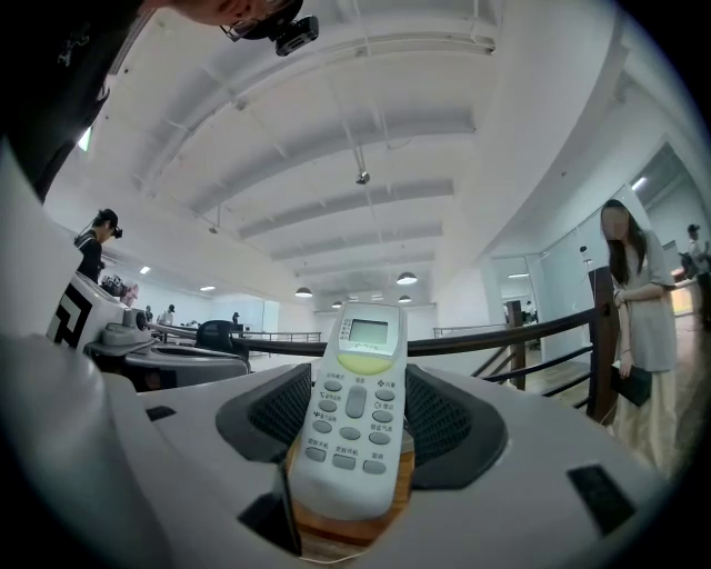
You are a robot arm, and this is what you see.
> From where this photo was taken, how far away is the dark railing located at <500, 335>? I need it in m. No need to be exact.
Depth: 0.67 meters.
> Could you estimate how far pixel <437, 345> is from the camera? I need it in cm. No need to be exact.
It's 74 centimeters away.
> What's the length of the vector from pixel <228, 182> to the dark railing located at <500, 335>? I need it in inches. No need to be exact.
Looks like 169 inches.
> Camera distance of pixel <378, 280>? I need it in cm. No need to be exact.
It's roughly 686 centimeters from the lens.
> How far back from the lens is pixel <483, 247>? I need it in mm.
Close to 2302 millimeters.
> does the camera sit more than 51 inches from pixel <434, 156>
yes
